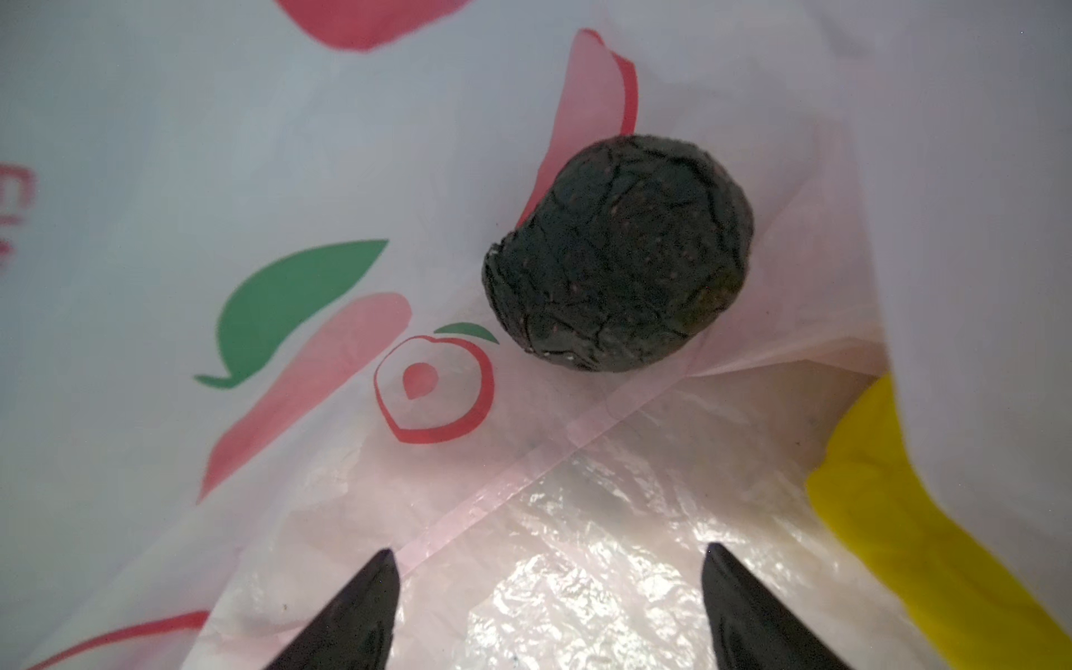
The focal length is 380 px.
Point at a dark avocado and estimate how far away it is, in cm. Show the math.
Position in the image: (617, 253)
Edge pixels: (548, 190), (703, 329)
Size in pixels = sqrt((703 - 548)^2 + (329 - 190)^2) = 208 px
Physical size: about 5.3 cm
Depth = focal length * physical size / size in pixels = 380 * 5.3 / 208 = 9.7 cm
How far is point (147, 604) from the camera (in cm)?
20.6
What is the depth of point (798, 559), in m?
0.125
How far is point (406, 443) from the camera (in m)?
0.164
